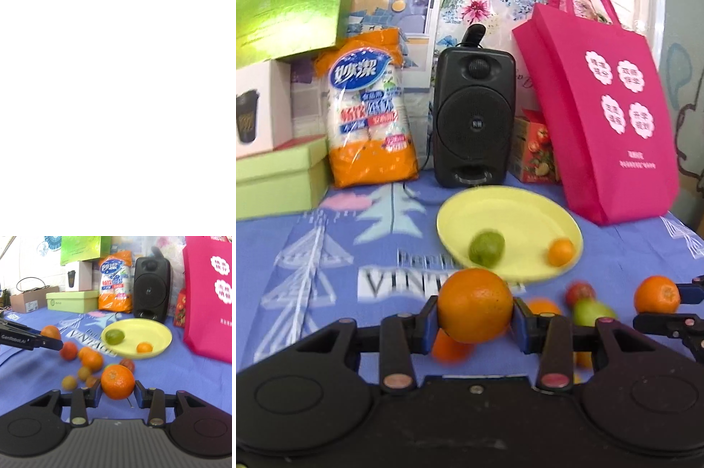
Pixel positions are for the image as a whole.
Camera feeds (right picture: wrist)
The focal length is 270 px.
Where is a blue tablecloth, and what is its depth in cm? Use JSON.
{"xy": [285, 288], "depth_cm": 21.9}
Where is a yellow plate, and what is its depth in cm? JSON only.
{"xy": [523, 216], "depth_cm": 38.1}
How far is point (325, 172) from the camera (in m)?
0.374
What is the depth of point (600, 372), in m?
0.059
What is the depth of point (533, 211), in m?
0.391
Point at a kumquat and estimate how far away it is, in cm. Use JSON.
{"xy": [561, 252], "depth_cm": 28.9}
